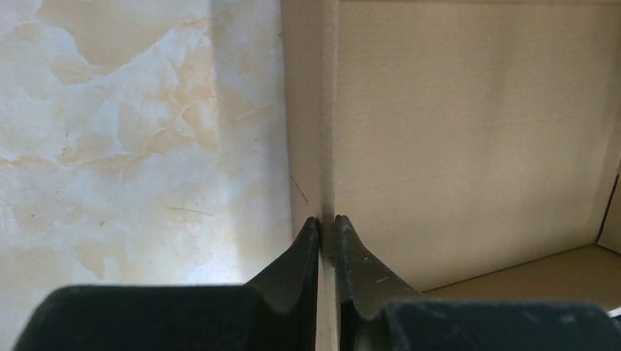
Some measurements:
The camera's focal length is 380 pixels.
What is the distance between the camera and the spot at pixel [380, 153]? 0.203 m
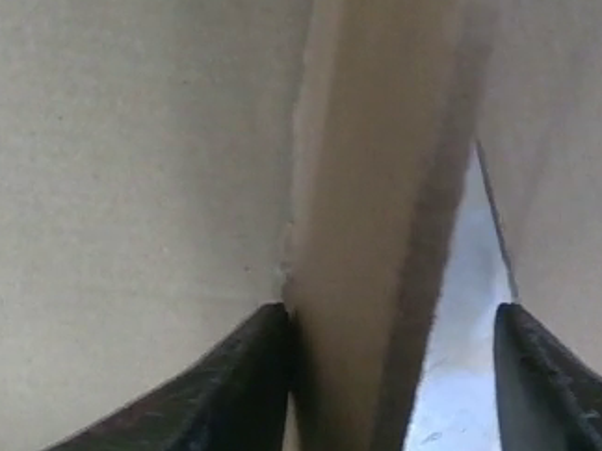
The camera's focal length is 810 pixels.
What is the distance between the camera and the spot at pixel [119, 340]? 0.159 m
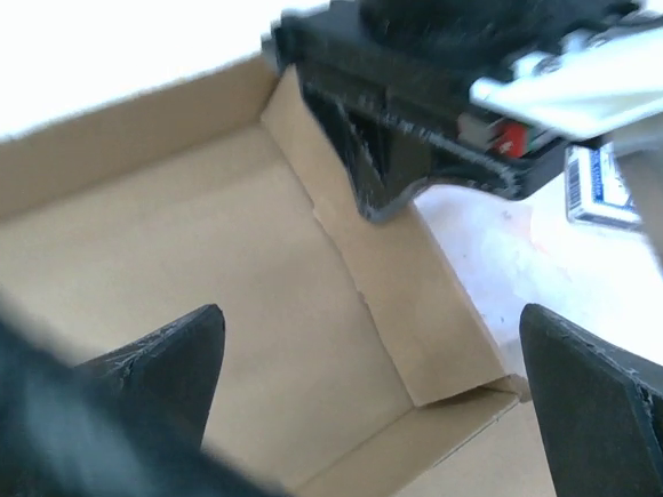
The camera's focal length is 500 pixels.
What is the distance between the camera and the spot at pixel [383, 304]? 0.261 m
